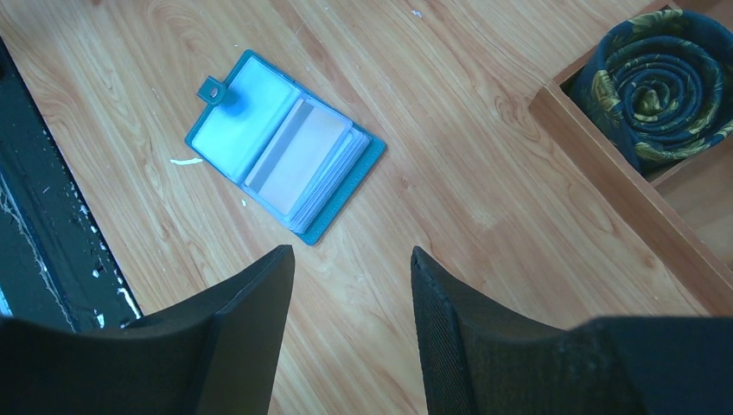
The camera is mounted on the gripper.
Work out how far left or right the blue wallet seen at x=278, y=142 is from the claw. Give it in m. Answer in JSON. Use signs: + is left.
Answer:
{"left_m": 0.065}
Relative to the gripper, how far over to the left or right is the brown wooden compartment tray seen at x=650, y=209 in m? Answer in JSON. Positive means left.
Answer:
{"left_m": -0.184}
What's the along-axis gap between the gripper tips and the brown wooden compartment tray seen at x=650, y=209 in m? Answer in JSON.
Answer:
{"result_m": 0.065}
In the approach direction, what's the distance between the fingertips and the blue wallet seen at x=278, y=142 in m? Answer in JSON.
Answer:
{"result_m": 0.158}
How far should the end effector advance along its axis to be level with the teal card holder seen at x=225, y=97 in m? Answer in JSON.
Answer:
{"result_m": 0.202}
